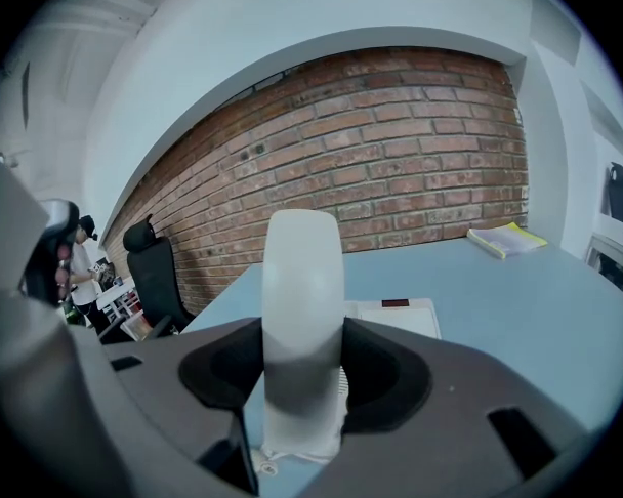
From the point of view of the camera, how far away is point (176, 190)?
636 millimetres

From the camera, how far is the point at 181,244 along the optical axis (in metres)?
0.778

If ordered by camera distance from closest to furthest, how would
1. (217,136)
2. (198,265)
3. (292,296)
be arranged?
(292,296)
(217,136)
(198,265)

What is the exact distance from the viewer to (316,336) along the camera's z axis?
3.13 inches

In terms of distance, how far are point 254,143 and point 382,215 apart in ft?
1.699

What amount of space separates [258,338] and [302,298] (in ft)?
0.119

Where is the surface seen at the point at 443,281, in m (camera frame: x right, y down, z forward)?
(0.322, 0.080, 0.311)

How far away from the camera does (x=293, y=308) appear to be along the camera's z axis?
8.0 centimetres

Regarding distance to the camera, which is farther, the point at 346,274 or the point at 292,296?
the point at 346,274

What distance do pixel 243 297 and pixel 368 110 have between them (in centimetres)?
69.7

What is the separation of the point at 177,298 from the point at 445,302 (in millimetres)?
1095

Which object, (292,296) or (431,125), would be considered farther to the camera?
(431,125)

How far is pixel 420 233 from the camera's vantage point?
0.466 m

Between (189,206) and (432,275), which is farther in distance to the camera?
(189,206)

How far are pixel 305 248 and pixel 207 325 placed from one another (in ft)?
1.406

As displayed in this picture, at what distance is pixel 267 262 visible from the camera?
0.294 feet

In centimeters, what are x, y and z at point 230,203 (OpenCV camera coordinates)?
(-34.4, -19.2, 59.1)

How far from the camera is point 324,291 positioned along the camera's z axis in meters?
0.085

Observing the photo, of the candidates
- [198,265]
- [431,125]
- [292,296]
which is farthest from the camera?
[198,265]

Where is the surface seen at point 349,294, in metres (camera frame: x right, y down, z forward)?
(0.095, 0.113, 0.369)

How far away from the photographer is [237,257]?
69.4cm

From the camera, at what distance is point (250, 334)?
73 millimetres

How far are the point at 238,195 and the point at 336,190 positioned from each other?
1.274 ft
